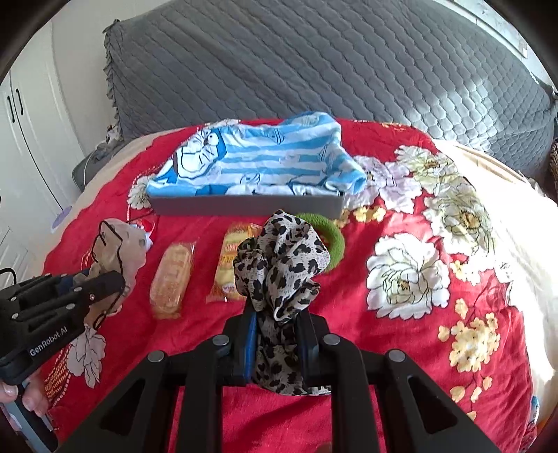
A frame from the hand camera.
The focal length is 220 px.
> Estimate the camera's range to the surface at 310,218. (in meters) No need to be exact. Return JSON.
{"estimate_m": 0.25}
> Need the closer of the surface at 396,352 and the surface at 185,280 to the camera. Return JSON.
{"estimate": "surface at 396,352"}
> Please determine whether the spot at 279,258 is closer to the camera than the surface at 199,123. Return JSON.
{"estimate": true}
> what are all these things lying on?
a bed with a red floral cover
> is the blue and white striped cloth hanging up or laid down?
laid down over a grey box
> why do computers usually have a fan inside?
it moves air through to keep the parts from overheating.
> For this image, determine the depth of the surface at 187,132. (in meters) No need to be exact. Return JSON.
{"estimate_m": 0.51}
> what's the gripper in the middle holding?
a black and white patterned cloth
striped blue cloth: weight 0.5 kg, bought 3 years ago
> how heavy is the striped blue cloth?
0.5 kg
